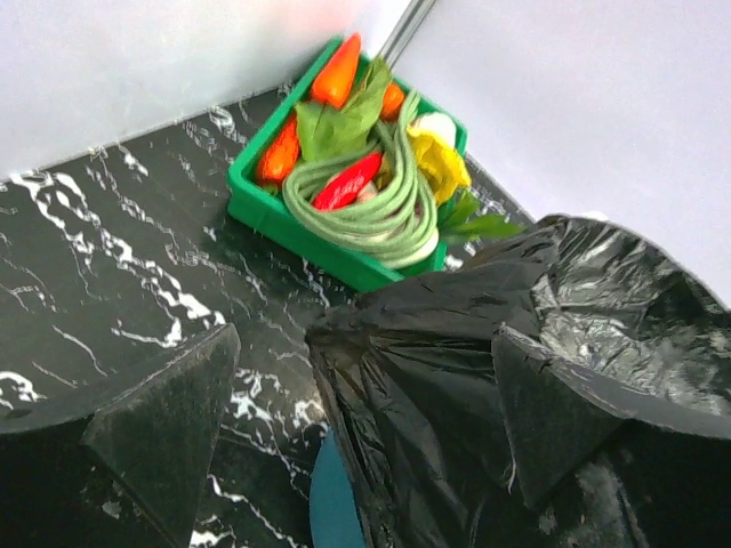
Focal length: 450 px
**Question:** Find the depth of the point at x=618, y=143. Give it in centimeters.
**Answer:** about 74.1 centimeters

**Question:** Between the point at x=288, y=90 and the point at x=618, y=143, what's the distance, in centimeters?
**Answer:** about 54.7 centimeters

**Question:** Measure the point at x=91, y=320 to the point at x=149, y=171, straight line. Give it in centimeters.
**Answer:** about 17.0 centimeters

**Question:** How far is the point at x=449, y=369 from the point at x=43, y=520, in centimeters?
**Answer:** about 18.0 centimeters

